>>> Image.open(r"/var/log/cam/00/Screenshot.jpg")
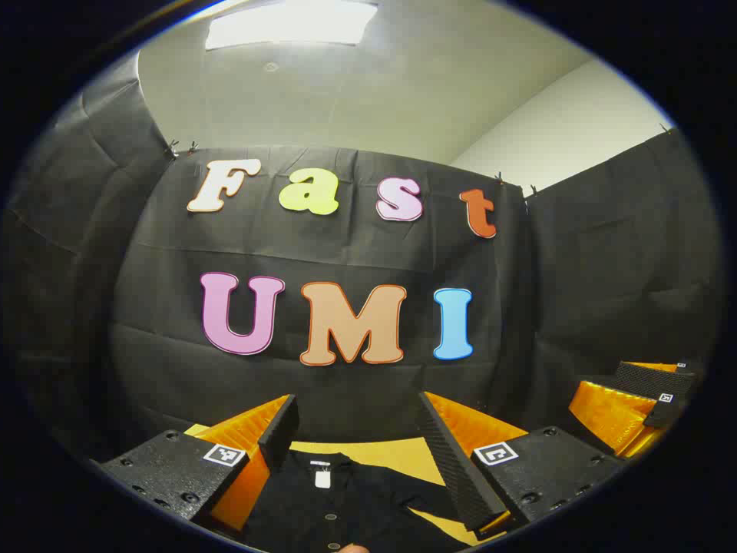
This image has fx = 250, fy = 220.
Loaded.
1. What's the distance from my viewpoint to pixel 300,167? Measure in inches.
34.8in.
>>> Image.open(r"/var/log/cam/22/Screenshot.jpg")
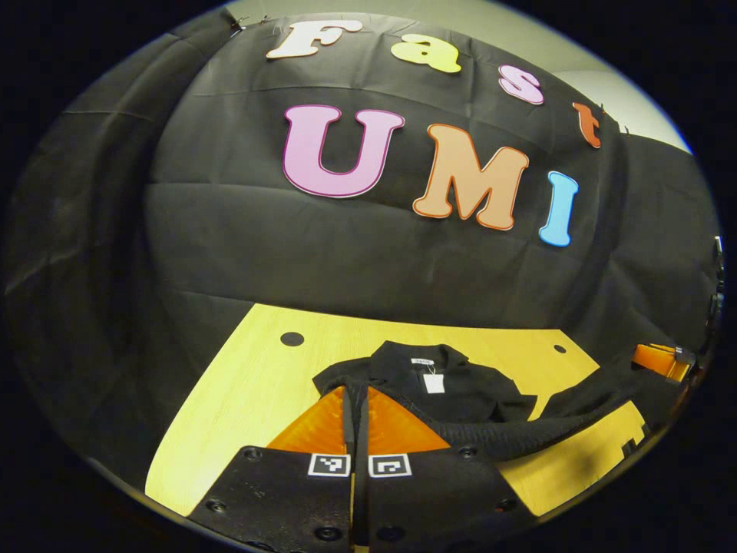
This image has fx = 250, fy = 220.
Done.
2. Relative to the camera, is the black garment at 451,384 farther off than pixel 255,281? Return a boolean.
False
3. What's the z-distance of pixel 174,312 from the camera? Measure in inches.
23.5in.
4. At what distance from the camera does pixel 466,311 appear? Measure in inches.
28.4in.
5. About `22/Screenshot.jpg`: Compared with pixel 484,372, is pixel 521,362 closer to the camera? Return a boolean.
False
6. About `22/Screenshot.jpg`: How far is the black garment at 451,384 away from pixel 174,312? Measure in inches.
31.9in.
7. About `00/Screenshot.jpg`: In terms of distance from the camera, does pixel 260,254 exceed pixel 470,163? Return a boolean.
False
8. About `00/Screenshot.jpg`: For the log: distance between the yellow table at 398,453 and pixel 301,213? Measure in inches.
38.7in.
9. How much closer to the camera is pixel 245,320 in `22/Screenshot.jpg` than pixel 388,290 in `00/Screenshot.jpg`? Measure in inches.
10.9in.
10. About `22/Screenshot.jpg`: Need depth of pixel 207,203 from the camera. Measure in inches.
21.1in.
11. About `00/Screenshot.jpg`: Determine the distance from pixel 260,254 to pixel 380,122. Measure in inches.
73.8in.
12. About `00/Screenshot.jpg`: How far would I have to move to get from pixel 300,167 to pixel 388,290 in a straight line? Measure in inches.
26.3in.
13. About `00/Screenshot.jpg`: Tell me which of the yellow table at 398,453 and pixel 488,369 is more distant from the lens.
Pixel 488,369.
